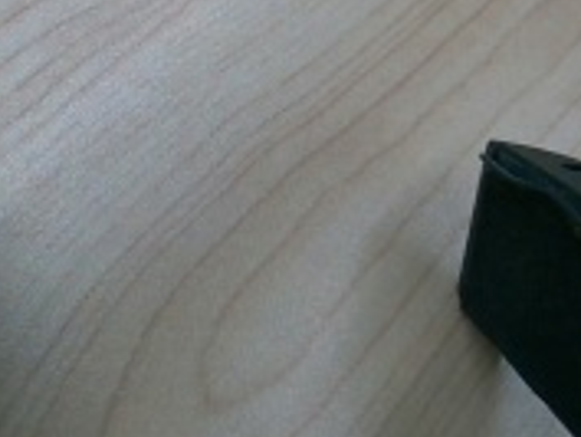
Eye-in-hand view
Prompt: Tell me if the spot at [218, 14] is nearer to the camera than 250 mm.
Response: yes

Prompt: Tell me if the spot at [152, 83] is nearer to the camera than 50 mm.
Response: no

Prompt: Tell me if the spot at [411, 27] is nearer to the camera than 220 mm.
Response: yes

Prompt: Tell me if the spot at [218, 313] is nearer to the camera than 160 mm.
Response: yes

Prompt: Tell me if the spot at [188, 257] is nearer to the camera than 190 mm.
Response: yes

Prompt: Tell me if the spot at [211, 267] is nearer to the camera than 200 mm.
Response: yes

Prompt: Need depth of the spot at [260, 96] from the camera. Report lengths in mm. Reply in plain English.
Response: Depth: 117 mm.

